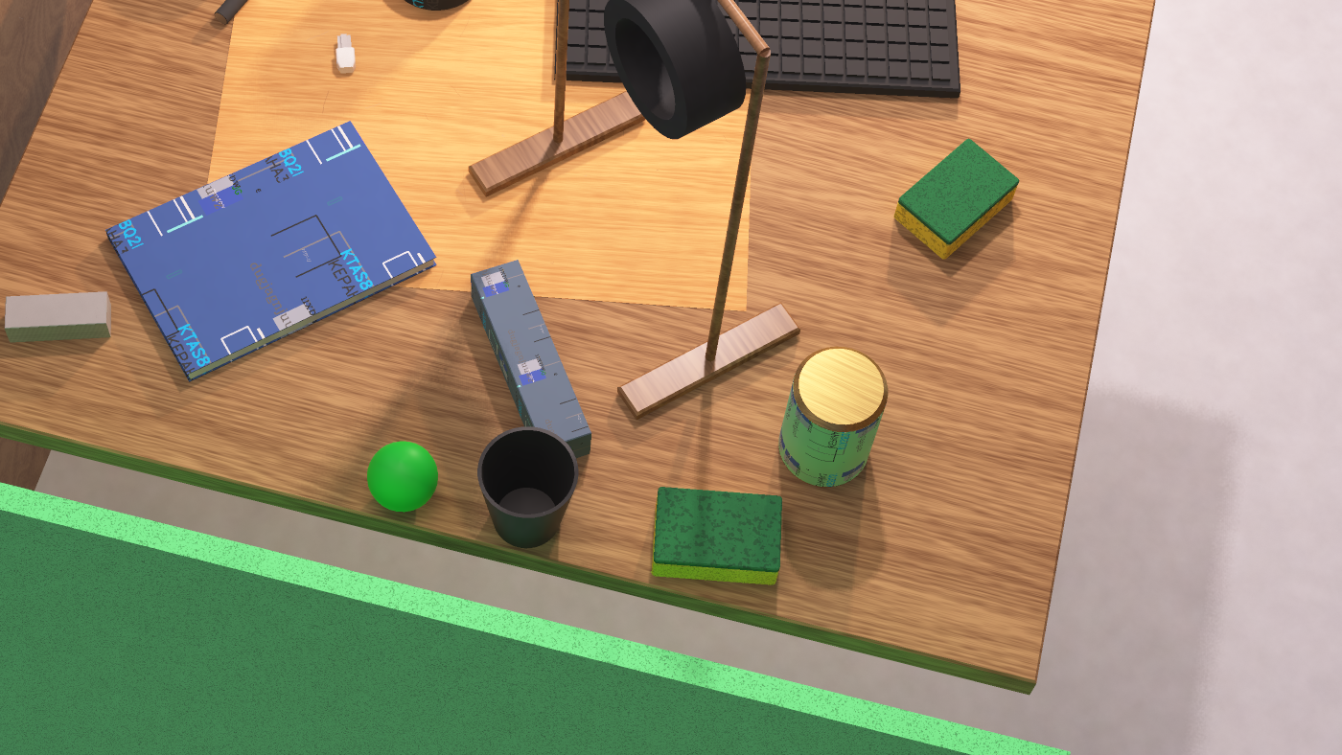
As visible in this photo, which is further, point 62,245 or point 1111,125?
point 1111,125

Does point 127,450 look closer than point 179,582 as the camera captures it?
No

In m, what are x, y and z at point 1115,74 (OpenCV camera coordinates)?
(0.399, -0.272, 2.053)

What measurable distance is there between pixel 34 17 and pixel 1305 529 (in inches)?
58.33

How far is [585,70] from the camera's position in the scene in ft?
6.56

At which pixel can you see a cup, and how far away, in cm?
(527, 484), 181.8 cm

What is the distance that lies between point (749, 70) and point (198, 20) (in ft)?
1.59

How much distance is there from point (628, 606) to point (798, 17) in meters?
0.75

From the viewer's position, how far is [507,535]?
178.1 centimetres

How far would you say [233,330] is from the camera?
73.15 inches

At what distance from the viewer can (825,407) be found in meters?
1.75

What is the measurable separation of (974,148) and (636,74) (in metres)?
0.46

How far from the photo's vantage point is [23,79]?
2176mm

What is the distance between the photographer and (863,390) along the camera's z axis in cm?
176.3

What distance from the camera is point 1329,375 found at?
8.826 ft

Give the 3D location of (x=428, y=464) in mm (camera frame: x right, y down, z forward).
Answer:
(-189, 67, 1779)

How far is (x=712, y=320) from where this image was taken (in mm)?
1819

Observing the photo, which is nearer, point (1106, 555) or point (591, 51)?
point (591, 51)
